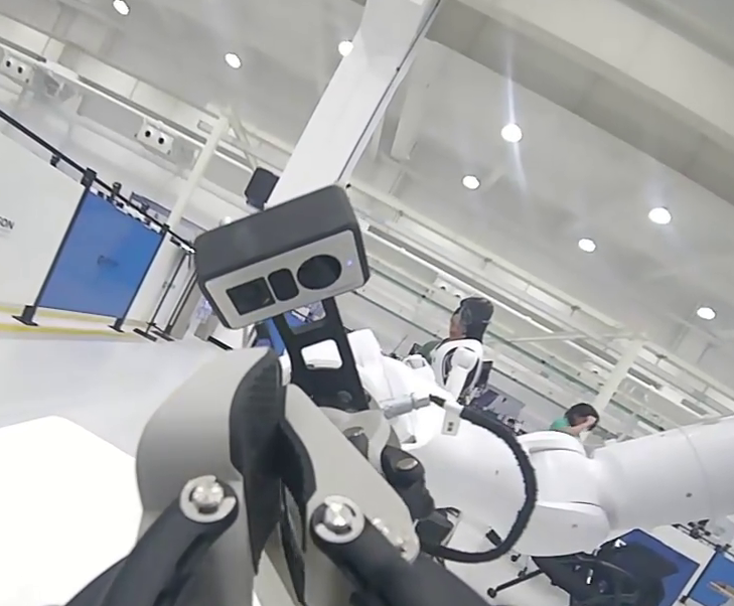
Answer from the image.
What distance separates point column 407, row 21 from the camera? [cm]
340.8 centimeters

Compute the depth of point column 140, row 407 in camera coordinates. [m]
2.550 meters

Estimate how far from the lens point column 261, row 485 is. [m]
0.105 meters

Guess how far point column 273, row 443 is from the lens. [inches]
4.4 inches

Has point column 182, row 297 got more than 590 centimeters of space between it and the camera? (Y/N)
N

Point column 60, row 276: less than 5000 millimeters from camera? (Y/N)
Y

